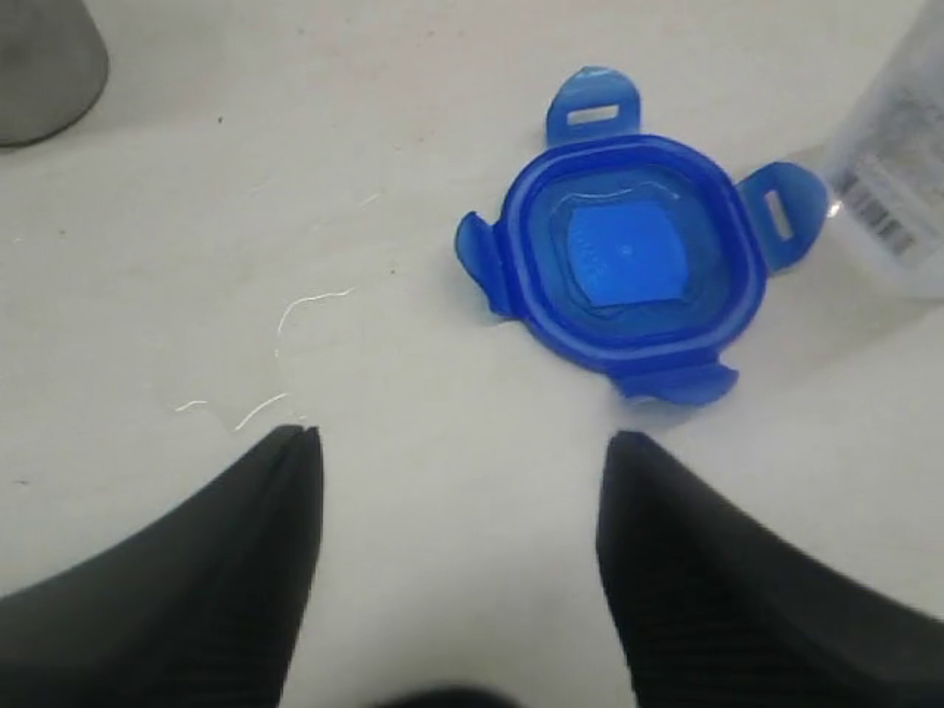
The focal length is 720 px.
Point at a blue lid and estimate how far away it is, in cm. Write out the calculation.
Pixel: (627, 250)
Edge pixels: (521, 173), (758, 306)
Size in the image = √((758 - 521)² + (306 - 173)²) = 272 px
Real size ≈ 8.8 cm
Distance = focal length × real size / size in the image = 720 × 8.8 / 272 = 23.3 cm
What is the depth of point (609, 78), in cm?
24.9
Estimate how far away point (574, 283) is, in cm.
23.6
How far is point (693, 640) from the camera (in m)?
0.086
